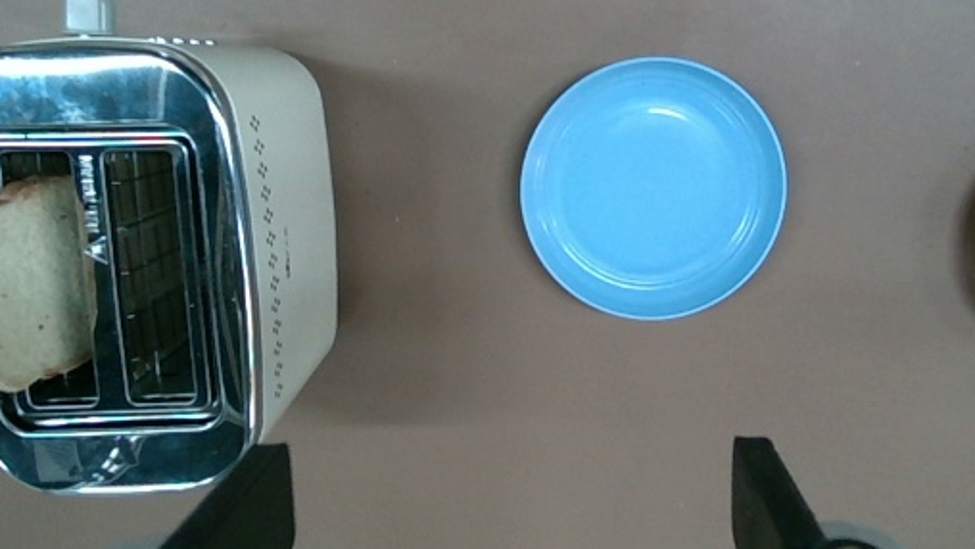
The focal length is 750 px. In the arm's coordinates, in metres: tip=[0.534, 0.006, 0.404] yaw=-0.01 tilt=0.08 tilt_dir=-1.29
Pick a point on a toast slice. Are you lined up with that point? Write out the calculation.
Toast slice: at (18, 271)
Going straight down, the gripper lands at: (538, 171)
Gap right in the picture ≈ -0.258 m
Gap up in the picture ≈ -0.014 m
Picture right, in the arm's axes = (cos(yaw), sin(yaw)) = (cos(-0.01), sin(-0.01)) = (1.000, -0.010)
Picture up, in the arm's axes = (-sin(yaw), cos(yaw)) = (0.010, 1.000)
Move = gap right · picture right + gap up · picture up = -0.258 · (1.000, -0.010) + (-0.014) · (0.010, 1.000) = (-0.258, -0.011) m
New position = tip + move = (0.534, 0.006) + (-0.258, -0.011) = (0.276, -0.005) m
Length of the move = √((-0.258)² + (-0.011)²) = 0.258 m
Lined up (within 0.02 m)? 0.258 ≥ 0.02, so no
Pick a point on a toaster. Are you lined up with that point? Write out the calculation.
Toaster: at (189, 143)
Going straight down, the gripper lands at: (538, 171)
Gap right in the picture ≈ -0.175 m
Gap up in the picture ≈ 0.046 m
Picture right, in the arm's axes = (cos(yaw), sin(yaw)) = (cos(-0.01), sin(-0.01)) = (1.000, -0.010)
Picture up, in the arm's axes = (-sin(yaw), cos(yaw)) = (0.010, 1.000)
Move = gap right · picture right + gap up · picture up = -0.175 · (1.000, -0.010) + 0.046 · (0.010, 1.000) = (-0.175, 0.048) m
New position = tip + move = (0.534, 0.006) + (-0.175, 0.048) = (0.359, 0.054) m
Length of the move = √((-0.175)² + 0.048²) = 0.181 m
Lined up (within 0.02 m)? 0.181 ≥ 0.02, so no
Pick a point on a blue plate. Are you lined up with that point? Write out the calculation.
Blue plate: at (655, 185)
Going straight down, the gripper lands at: (538, 171)
Gap right in the picture ≈ 0.088 m
Gap up in the picture ≈ -0.015 m
Picture right, in the arm's axes = (cos(yaw), sin(yaw)) = (cos(-0.01), sin(-0.01)) = (1.000, -0.010)
Picture up, in the arm's axes = (-sin(yaw), cos(yaw)) = (0.010, 1.000)
Move = gap right · picture right + gap up · picture up = 0.088 · (1.000, -0.010) + (-0.015) · (0.010, 1.000) = (0.088, -0.016) m
New position = tip + move = (0.534, 0.006) + (0.088, -0.016) = (0.622, -0.010) m
Length of the move = √(0.088² + (-0.016)²) = 0.089 m
Lined up (within 0.02 m)? 0.089 ≥ 0.02, so no
